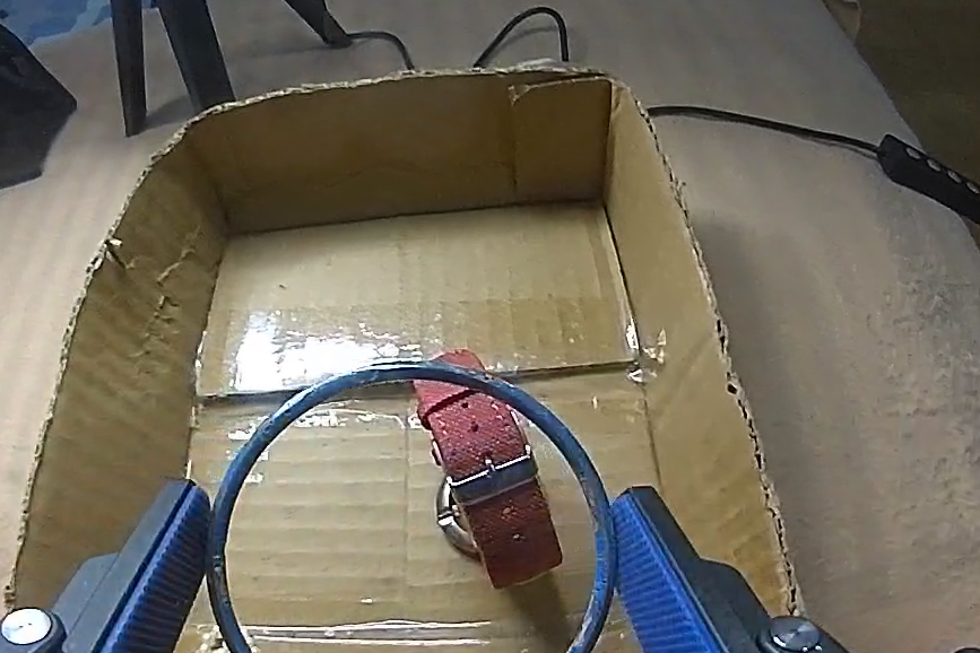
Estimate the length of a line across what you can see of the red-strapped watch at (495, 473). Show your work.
True size ≈ 2.2 cm
Edge pixels: (441, 490), (534, 462)
Size in pixels = √((534 − 441)² + (490 − 462)²) = 97 px
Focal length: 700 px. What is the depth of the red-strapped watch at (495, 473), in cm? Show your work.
Distance from the camera = focal length × true size ÷ size in pixels = 700 × 2.2 ÷ 97 = 15.9 cm
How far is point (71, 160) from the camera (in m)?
0.358
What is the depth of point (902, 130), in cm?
27.3
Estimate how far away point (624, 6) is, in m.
0.350
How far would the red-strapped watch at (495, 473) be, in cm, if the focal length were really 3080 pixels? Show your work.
Distance from the camera = focal length × true size ÷ size in pixels = 3080 × 2.2 ÷ 97 = 69.9 cm
